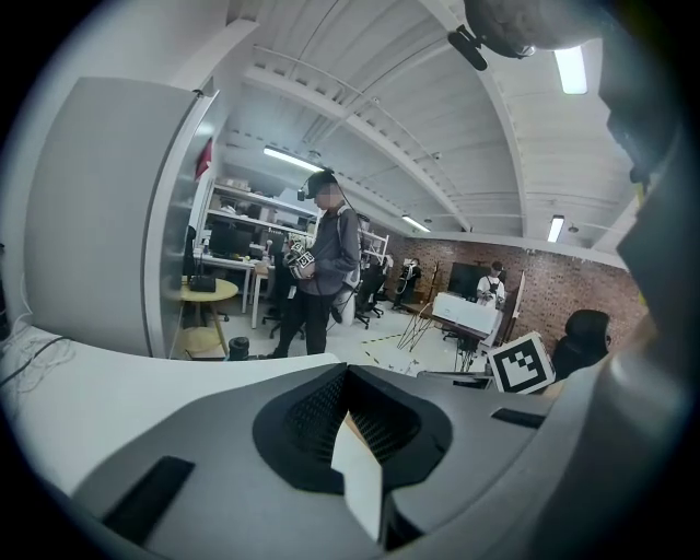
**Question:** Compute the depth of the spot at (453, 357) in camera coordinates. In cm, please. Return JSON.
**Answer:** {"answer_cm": 238.4}

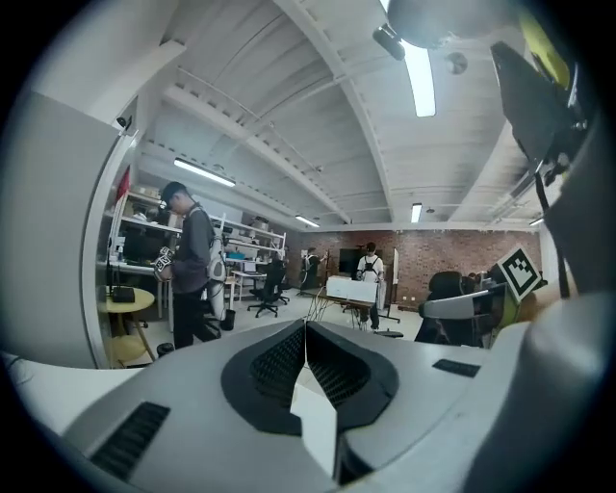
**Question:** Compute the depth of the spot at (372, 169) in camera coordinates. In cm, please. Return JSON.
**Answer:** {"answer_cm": 236.9}

